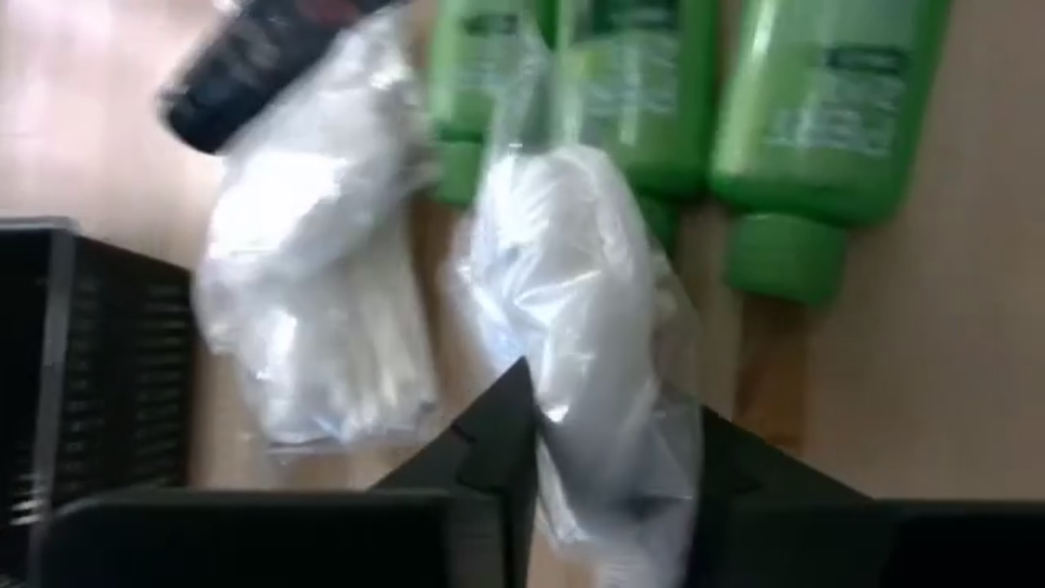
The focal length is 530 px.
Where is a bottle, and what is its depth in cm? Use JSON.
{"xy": [836, 57], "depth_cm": 10.8}
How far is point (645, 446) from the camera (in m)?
0.075
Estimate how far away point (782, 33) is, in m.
0.112
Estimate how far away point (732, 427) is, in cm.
7.4
